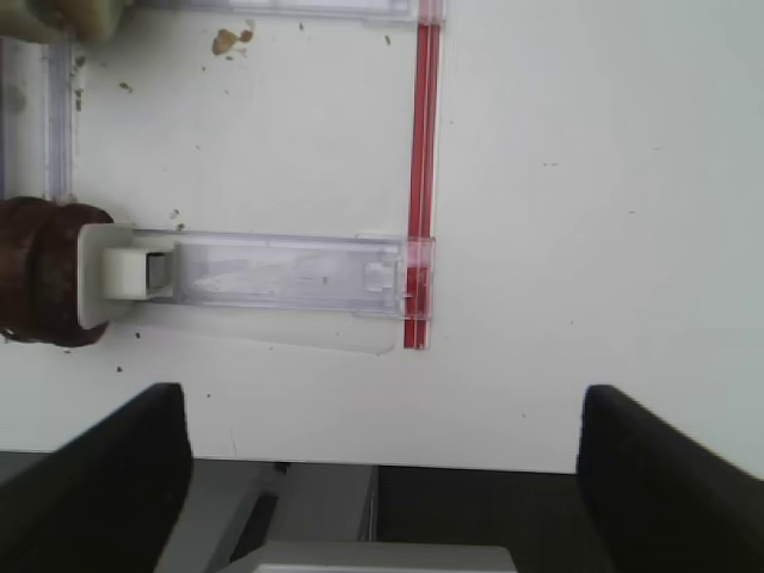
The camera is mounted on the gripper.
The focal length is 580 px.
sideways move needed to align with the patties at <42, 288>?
Roughly 12.1 cm left for the patties at <42, 288>.
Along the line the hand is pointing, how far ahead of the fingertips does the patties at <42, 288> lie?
Approximately 9.3 cm.
